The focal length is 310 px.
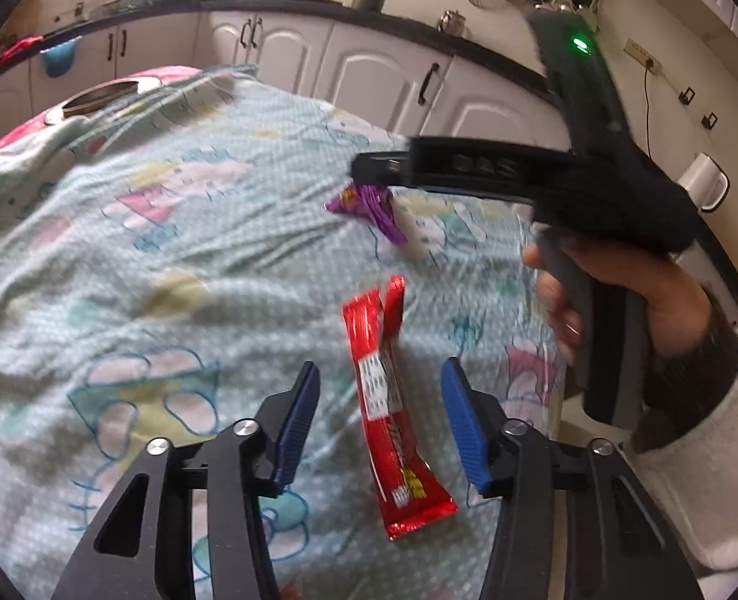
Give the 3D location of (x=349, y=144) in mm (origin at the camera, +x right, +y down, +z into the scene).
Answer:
(-21, -161, 290)

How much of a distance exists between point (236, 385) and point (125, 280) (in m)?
0.08

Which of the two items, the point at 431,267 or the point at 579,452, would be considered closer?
the point at 579,452

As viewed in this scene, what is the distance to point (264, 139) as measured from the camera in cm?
25.2

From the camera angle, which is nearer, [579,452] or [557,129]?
[579,452]

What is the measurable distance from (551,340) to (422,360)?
0.375ft

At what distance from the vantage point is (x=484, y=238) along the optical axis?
0.842ft

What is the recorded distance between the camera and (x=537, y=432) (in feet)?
0.23

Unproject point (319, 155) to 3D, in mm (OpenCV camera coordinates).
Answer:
(-46, -133, 259)

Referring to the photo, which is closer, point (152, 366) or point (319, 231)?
point (152, 366)

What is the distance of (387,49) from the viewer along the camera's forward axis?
0.63 metres

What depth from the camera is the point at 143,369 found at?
0.343 feet

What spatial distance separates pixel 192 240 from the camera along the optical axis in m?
0.16

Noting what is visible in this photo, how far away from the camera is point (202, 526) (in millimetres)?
79

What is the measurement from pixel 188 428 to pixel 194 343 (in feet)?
0.13

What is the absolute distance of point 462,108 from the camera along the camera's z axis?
0.64 m

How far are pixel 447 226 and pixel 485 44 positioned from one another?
3.954 ft

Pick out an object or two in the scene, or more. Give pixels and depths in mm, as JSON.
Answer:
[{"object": "long red foil snack wrapper", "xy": [391, 403], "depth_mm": 118}]
